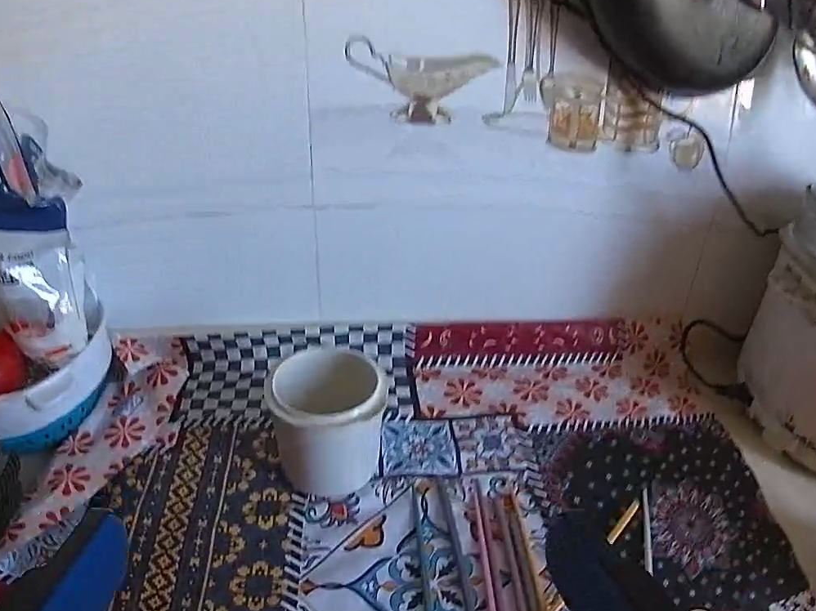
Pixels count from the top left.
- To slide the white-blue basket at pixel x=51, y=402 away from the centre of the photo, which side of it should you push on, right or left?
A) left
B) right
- B
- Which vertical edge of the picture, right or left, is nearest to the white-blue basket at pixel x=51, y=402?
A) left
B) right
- A
